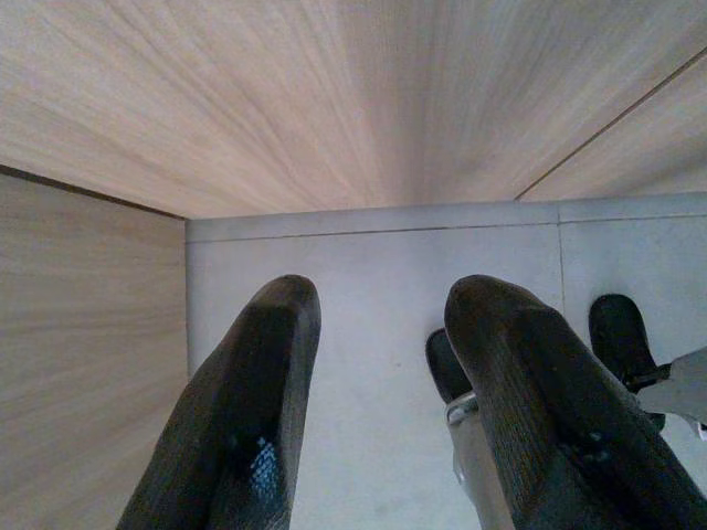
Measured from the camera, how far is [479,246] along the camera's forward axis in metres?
0.68

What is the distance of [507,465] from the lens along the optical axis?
73 mm

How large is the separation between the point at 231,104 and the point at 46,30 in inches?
3.94

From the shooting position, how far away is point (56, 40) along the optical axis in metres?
0.20

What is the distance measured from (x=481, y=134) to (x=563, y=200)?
38.6 cm

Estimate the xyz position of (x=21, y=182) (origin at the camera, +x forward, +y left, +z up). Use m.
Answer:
(0.399, 0.302, 0.072)

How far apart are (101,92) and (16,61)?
0.134 ft

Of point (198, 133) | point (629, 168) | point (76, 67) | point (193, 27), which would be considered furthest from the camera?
point (629, 168)

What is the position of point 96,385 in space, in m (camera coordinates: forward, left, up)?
(0.496, 0.291, -0.138)

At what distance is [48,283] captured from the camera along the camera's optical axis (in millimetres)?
431

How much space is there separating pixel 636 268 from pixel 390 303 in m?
0.37

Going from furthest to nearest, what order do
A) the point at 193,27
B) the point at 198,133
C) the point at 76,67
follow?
1. the point at 198,133
2. the point at 76,67
3. the point at 193,27

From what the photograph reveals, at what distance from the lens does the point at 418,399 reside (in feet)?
2.26

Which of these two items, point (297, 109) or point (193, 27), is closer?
point (193, 27)

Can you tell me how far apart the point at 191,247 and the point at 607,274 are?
0.65 m

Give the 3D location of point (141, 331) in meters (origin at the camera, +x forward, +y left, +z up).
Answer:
(0.585, 0.283, -0.091)

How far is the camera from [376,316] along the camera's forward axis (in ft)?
2.28

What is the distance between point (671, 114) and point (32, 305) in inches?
21.71

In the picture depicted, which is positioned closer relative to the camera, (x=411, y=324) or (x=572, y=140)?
(x=572, y=140)

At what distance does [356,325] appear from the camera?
0.70m

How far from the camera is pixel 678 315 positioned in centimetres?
66.0

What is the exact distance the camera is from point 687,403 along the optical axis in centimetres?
45.1

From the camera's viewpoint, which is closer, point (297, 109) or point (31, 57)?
point (31, 57)
